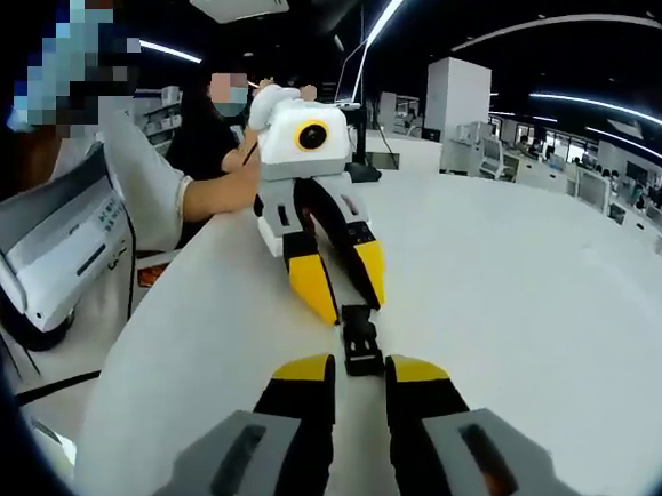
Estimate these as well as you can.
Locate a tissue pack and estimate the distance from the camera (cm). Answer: not in this picture
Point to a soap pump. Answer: soap pump not visible
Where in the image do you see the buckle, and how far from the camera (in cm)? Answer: (361,340), 13.7 centimeters
